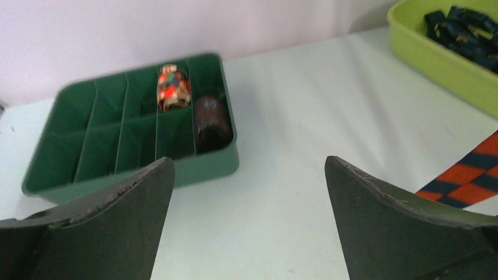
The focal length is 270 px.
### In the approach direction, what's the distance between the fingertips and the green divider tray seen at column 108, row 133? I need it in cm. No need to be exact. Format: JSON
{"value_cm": 20}

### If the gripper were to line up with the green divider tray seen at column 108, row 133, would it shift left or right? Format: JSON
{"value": "left"}

